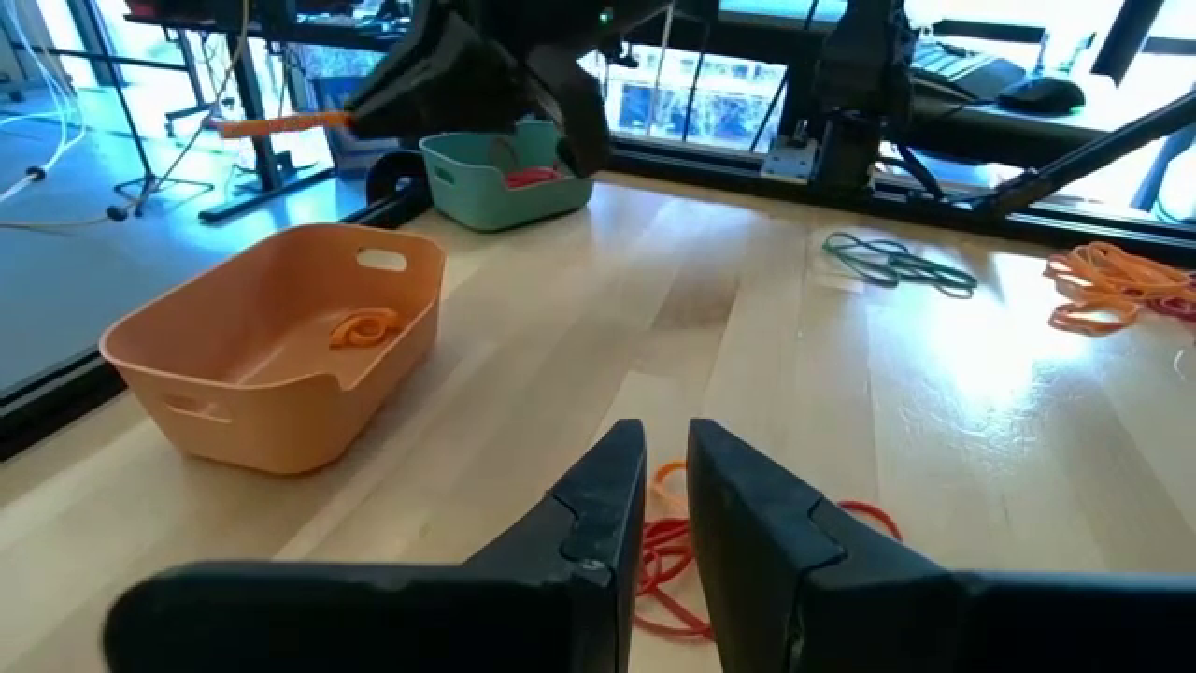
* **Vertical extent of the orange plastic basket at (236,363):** 0.06 m.
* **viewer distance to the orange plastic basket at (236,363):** 0.32 m.
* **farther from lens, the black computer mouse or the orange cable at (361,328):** The black computer mouse.
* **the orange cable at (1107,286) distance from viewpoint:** 0.48 m.
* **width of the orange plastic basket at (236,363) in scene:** 0.15 m.
